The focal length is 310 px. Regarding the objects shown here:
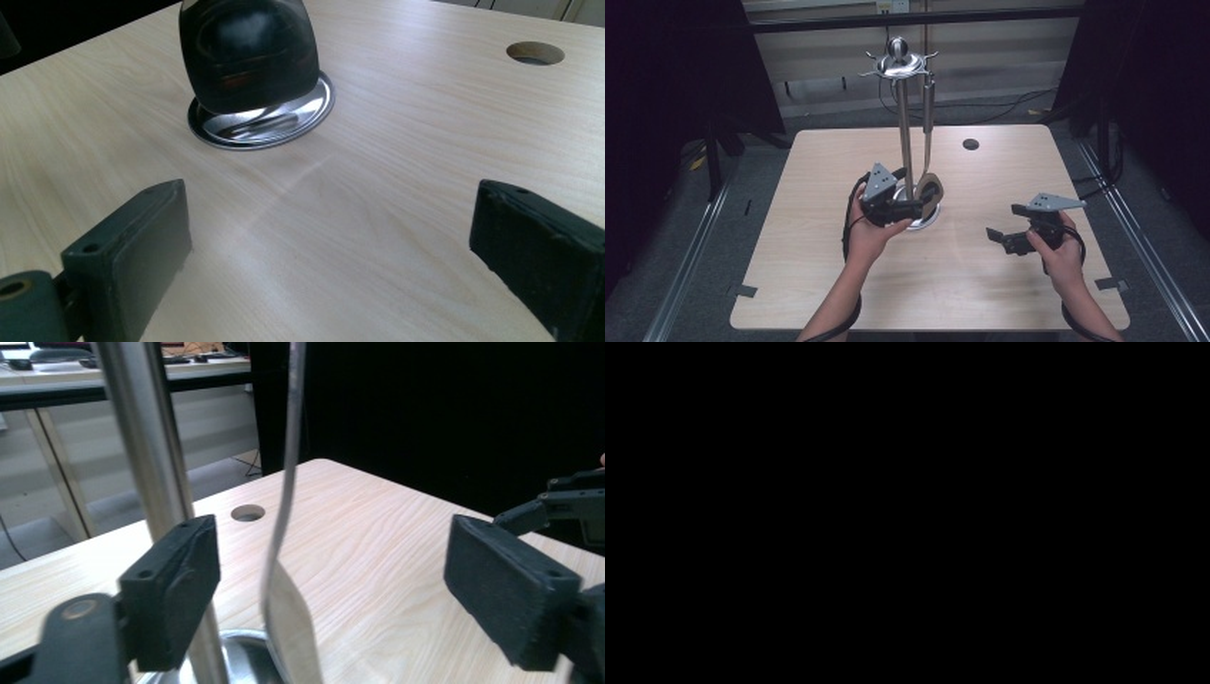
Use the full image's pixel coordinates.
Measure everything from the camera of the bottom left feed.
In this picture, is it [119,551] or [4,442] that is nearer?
[119,551]

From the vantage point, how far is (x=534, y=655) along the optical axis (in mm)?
65

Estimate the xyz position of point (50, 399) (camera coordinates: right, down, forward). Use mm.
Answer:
(-649, -293, 791)

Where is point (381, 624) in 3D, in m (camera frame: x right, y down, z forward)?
(0.073, 0.103, 0.285)

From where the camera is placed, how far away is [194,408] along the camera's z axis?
4.921 feet

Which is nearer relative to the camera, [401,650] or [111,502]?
[401,650]

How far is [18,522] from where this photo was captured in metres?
1.086

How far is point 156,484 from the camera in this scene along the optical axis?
0.111 m

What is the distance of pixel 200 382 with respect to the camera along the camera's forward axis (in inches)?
40.57

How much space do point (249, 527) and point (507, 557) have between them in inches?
14.55

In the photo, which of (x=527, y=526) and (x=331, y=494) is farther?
(x=331, y=494)

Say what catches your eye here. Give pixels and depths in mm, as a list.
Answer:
- post (146, 449): 105 mm

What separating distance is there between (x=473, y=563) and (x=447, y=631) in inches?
9.24

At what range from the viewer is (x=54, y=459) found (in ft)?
3.662

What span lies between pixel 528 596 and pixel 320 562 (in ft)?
0.989

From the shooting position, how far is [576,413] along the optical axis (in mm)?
710

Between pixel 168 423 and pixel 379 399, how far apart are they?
1075 millimetres

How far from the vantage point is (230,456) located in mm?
1774
